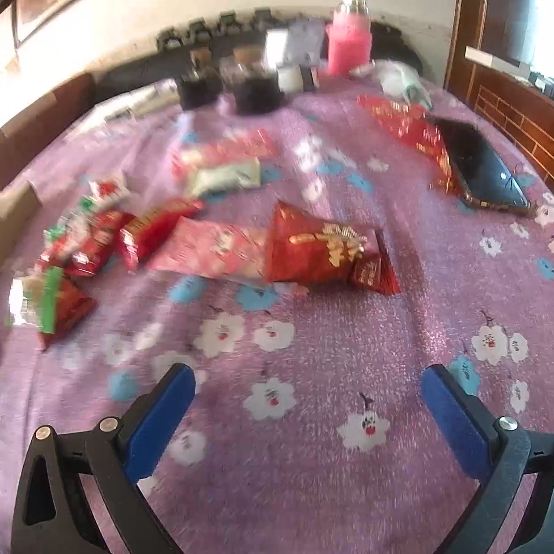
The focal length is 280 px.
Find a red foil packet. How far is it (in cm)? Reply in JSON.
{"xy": [318, 251], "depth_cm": 13.2}
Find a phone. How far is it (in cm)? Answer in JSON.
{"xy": [484, 166], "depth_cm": 21.2}
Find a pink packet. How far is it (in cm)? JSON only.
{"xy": [210, 251], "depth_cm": 14.4}
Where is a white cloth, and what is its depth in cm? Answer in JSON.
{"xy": [399, 77], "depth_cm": 29.8}
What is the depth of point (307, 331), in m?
0.136
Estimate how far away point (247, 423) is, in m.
0.110
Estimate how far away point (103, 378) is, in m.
0.117
